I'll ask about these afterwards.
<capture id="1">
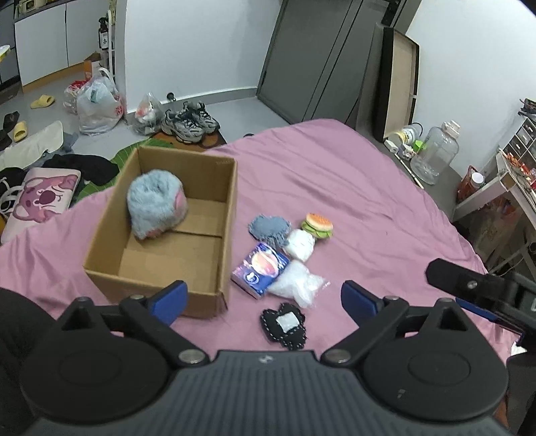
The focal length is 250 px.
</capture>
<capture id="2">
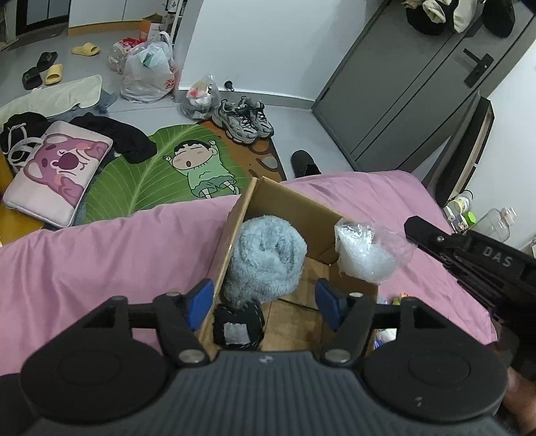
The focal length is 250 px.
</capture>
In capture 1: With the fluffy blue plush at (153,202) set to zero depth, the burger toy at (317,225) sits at eight centimetres.
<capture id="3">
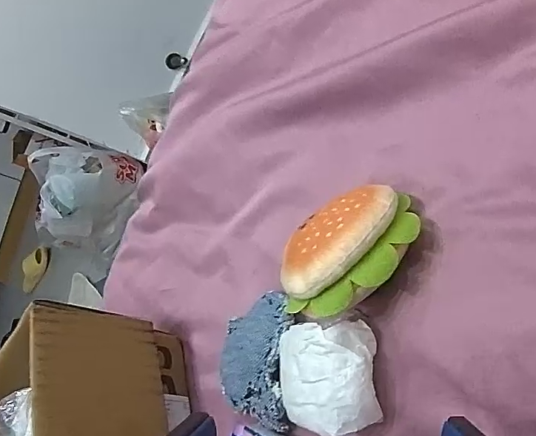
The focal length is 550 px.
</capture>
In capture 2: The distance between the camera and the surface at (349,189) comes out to forty-three centimetres.
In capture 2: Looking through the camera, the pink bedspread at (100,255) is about twenty-one centimetres away.
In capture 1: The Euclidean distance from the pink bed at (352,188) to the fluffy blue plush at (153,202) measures thirty-eight centimetres.
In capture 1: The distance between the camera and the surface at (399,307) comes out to eight centimetres.
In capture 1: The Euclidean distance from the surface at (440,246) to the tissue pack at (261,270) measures forty-two centimetres.
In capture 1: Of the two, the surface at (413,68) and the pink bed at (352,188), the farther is the surface at (413,68).
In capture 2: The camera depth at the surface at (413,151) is one hundred one centimetres.
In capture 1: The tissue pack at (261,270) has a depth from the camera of thirty-three centimetres.
